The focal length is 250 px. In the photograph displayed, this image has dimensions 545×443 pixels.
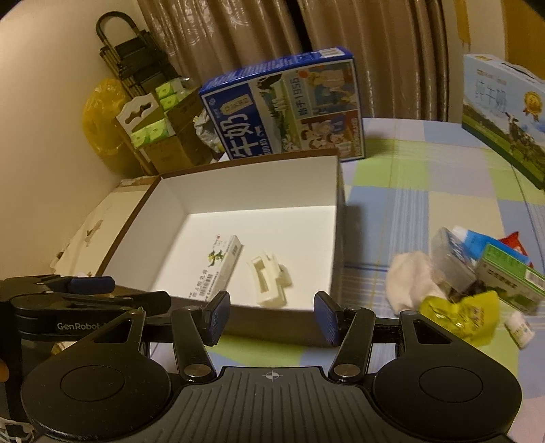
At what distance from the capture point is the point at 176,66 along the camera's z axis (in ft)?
5.185

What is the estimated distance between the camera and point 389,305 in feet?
0.985

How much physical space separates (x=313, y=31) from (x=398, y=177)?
120.9 centimetres

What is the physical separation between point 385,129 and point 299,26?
1110 millimetres

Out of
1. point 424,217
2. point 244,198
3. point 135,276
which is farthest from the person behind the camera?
point 244,198

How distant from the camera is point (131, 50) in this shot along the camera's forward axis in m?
1.282

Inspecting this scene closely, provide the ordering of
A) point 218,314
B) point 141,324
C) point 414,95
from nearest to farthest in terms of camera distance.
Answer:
point 141,324 → point 218,314 → point 414,95

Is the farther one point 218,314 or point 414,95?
point 414,95

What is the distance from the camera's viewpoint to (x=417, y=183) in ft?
1.367

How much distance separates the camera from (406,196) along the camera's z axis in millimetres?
406

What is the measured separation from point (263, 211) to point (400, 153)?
322 mm

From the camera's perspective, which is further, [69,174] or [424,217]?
[69,174]

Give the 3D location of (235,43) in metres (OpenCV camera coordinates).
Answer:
(-0.241, -1.257, 1.310)

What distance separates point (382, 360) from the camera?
24.7cm

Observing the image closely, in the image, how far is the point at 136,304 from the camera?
168 mm

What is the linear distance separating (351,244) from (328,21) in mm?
1371

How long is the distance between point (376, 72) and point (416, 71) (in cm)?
24.7

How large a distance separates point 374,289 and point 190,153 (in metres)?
1.175

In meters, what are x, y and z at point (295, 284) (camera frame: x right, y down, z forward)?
(0.034, 0.070, 0.363)

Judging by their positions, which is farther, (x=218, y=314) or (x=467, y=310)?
(x=467, y=310)

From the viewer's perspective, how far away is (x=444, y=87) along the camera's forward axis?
0.984 m

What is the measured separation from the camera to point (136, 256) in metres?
0.407

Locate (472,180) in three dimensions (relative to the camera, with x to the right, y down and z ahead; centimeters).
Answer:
(39.2, -10.9, 37.7)
